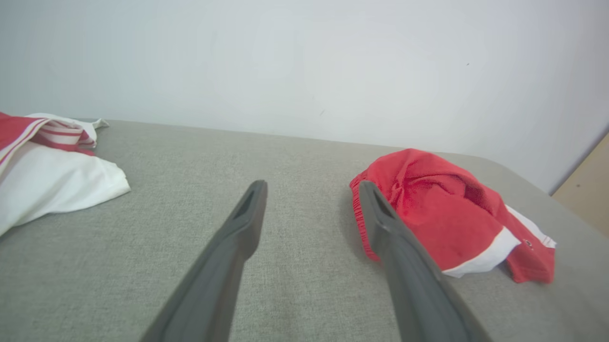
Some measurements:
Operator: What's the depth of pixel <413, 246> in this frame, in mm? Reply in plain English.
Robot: Pixel <413, 246> is at a depth of 74 millimetres.
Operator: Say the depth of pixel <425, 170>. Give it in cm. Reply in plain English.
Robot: In camera coordinates, pixel <425, 170> has a depth of 21.1 centimetres.
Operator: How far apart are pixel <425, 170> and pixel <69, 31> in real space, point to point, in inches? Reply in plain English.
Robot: The distance separating pixel <425, 170> and pixel <69, 31> is roughly 26.8 inches.
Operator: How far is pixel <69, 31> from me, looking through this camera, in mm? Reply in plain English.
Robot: In camera coordinates, pixel <69, 31> has a depth of 425 millimetres.
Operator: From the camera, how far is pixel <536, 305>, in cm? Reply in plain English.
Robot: From the viewpoint of this photo, pixel <536, 305> is 23.1 centimetres away.
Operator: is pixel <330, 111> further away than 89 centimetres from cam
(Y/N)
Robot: N.
